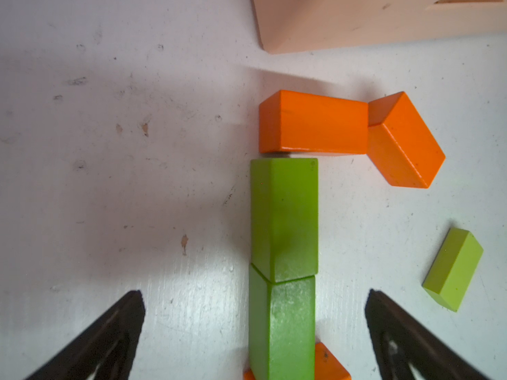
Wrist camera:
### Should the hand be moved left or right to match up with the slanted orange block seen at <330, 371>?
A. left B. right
B.

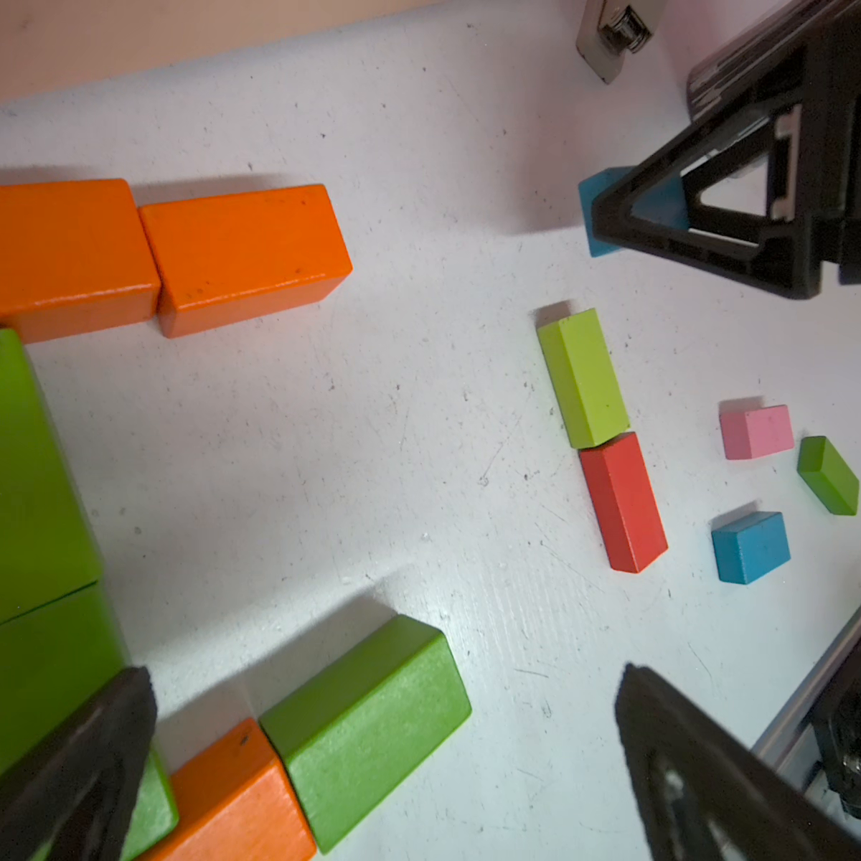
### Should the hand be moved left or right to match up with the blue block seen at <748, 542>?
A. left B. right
B.

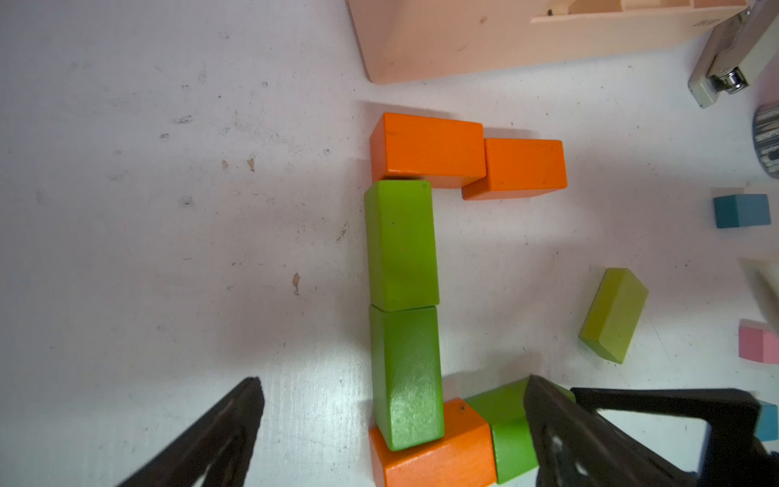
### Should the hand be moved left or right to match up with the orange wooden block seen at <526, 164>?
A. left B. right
B.

